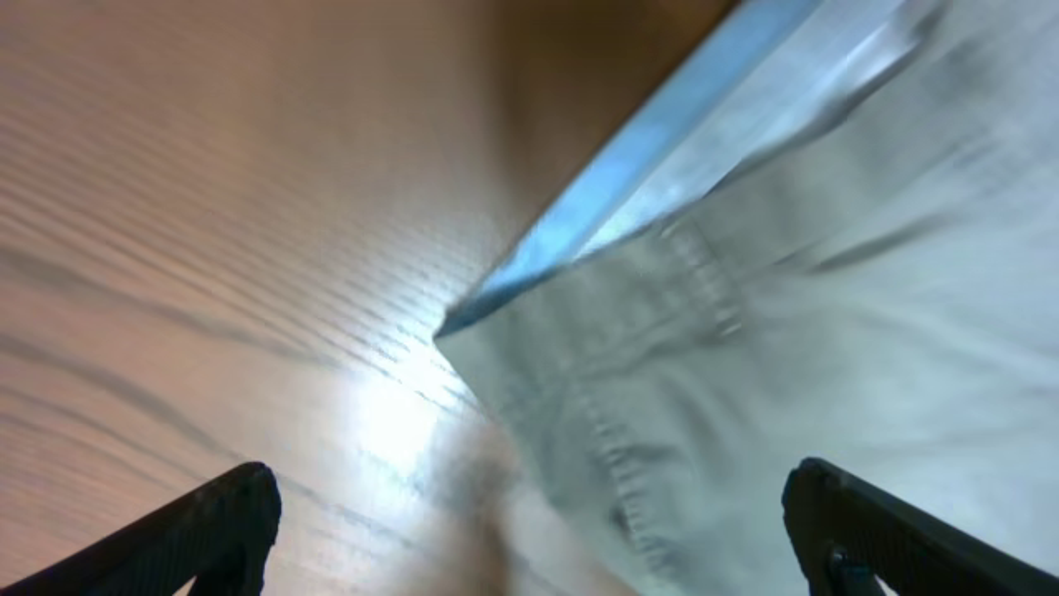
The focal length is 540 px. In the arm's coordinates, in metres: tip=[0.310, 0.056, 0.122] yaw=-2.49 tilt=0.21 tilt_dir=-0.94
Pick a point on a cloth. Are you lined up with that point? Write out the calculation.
Cloth: at (818, 320)
Where the gripper would land: (530, 303)
Gap right in the image ≈ 0.119 m
Gap up in the image ≈ -0.006 m
Image right, in the arm's axes = (cos(yaw), sin(yaw)) = (cos(-2.49), sin(-2.49)) = (-0.795, -0.606)
Image up, in the arm's axes = (-sin(yaw), cos(yaw)) = (0.606, -0.795)
Move = gap right · image right + gap up · image up = 0.119 · (-0.795, -0.606) + (-0.006) · (0.606, -0.795) = (-0.098, -0.067) m
Goal = tip + move = (0.310, 0.056) + (-0.098, -0.067) = (0.212, -0.011) m
Distance to move = √((-0.098)² + (-0.067)²) = 0.119 m
Lined up (within 0.02 m)? 0.119 ≥ 0.02, so no
